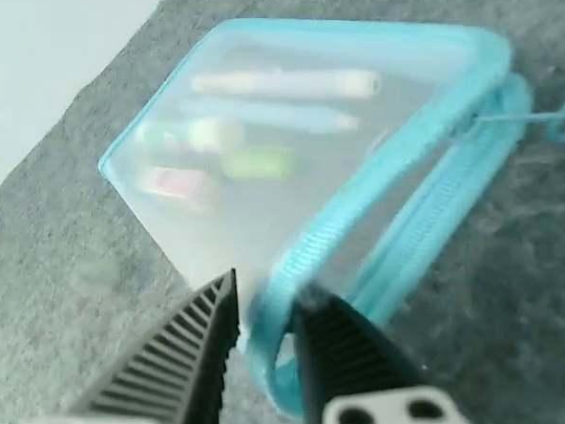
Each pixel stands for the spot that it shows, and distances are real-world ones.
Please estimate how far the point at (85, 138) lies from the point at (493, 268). approx 30.6 cm
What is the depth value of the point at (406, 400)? I'd estimate 7.6 cm.
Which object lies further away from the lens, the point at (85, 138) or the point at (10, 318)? the point at (85, 138)
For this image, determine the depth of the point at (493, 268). Approximately 13.9 cm.
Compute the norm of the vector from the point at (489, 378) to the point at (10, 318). About 28.9 cm.
